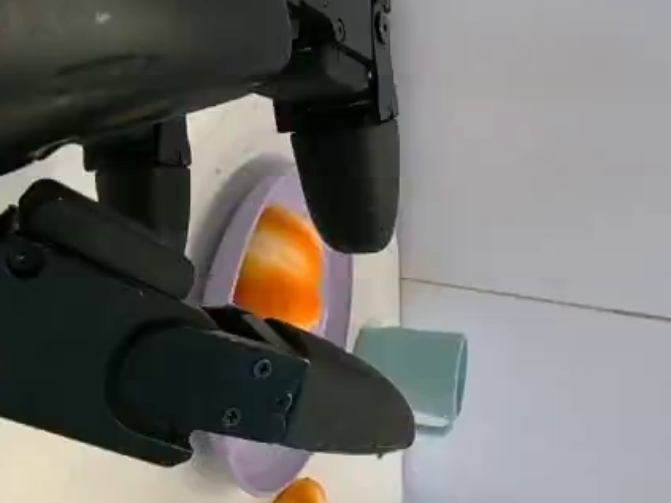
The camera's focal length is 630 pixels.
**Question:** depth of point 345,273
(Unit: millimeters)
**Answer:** Point 345,273 is at a depth of 462mm.

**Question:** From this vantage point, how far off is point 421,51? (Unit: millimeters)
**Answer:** Measured from the camera, point 421,51 is 612mm away.

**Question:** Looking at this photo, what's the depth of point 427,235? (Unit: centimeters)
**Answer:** The depth of point 427,235 is 70.6cm.

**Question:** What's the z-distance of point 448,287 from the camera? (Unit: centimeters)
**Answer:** Point 448,287 has a depth from the camera of 72.7cm.

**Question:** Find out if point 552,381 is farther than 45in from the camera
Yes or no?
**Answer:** No.

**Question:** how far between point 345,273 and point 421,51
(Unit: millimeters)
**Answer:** Straight-line distance, point 345,273 to point 421,51: 272mm.

